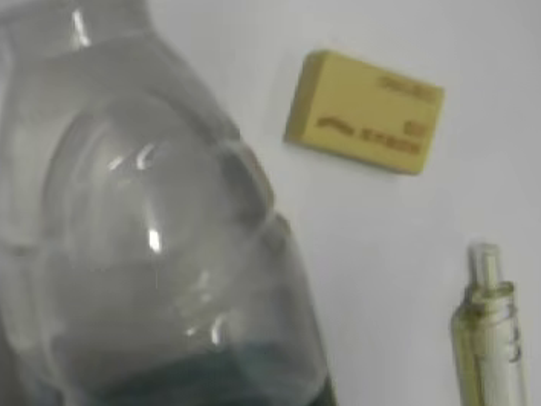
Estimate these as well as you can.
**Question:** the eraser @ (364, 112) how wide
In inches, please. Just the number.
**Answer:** 0.8

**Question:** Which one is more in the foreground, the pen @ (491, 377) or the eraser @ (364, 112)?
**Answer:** eraser

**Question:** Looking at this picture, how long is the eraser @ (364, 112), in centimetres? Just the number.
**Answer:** 3.2

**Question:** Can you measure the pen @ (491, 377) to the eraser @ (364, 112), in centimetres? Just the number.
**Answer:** 7.7

